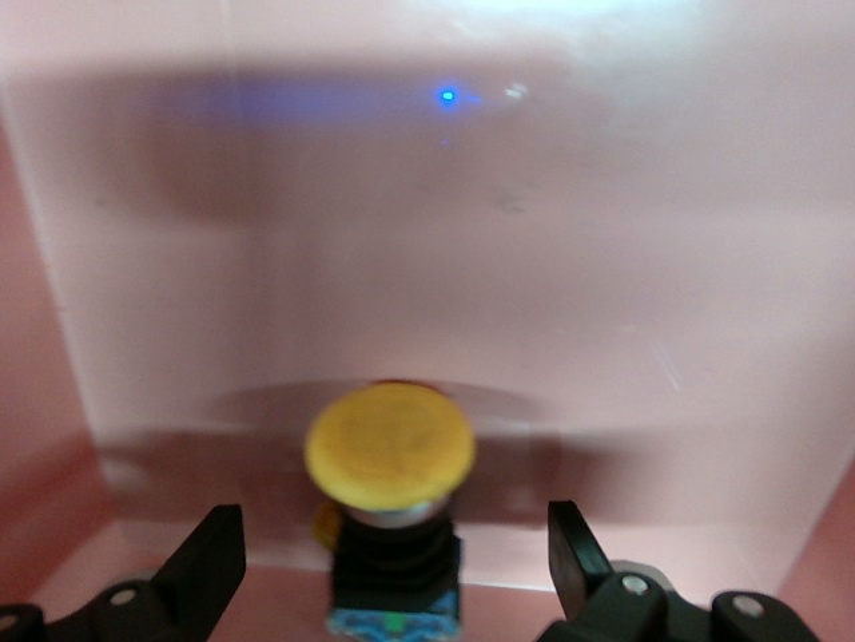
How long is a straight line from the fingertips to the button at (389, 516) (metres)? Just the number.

0.044

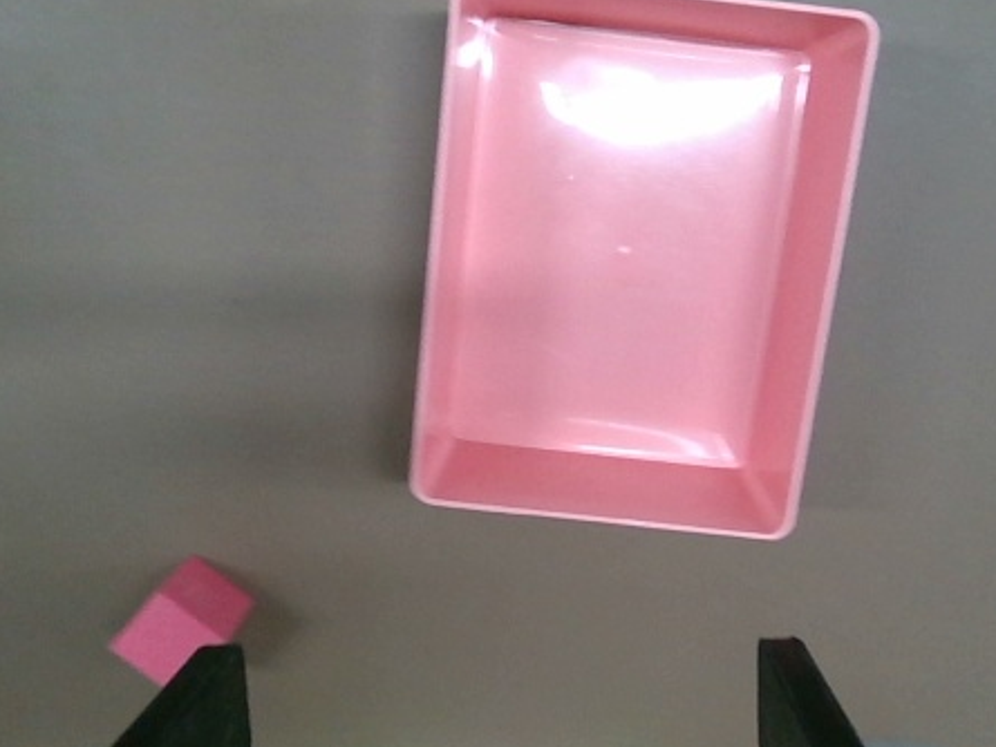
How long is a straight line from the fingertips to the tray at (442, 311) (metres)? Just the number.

0.424

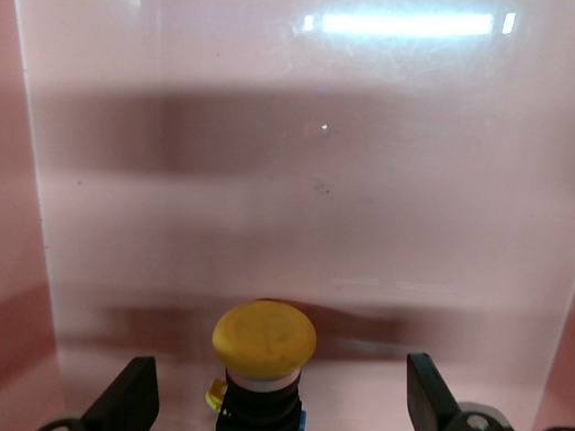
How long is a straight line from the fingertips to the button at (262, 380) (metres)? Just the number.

0.012

